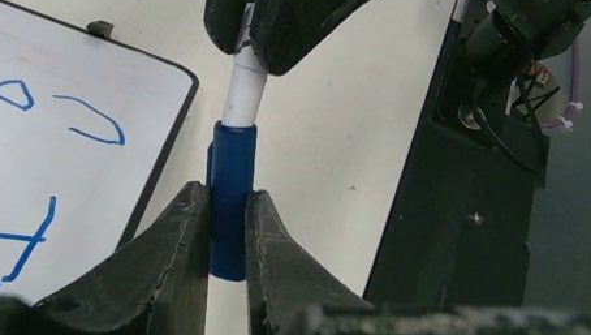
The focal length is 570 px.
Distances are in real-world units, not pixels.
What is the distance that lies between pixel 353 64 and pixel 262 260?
1.596 feet

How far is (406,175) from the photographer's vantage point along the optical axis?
52.3 centimetres

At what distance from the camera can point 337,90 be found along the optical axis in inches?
21.32

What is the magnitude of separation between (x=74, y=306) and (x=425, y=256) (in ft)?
1.459

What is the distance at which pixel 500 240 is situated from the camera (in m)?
0.522

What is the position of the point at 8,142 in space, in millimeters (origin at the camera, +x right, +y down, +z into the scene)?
(-155, -13, 292)

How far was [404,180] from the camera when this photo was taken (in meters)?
0.520

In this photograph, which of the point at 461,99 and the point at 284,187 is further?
the point at 461,99

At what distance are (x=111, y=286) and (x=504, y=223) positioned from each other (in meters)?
0.501

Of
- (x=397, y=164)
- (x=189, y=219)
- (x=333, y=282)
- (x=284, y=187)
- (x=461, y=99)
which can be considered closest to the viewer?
(x=333, y=282)

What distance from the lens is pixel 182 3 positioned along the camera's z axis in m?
0.525

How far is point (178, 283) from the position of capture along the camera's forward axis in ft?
0.299

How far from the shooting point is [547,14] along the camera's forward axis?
1.607ft

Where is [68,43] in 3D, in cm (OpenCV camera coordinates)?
(-17.4, -9.4, 41.3)

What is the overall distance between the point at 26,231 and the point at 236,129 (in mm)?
159

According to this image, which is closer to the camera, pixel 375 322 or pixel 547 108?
pixel 375 322

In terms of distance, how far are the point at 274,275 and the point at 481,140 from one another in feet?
1.696

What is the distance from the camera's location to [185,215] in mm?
116

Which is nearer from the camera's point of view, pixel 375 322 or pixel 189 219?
pixel 375 322

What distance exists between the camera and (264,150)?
487 millimetres

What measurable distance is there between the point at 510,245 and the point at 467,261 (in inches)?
2.02

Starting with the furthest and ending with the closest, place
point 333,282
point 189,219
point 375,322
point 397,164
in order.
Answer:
point 397,164 > point 189,219 > point 333,282 > point 375,322

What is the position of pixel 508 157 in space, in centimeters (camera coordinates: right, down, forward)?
(20.6, -1.1, 56.9)
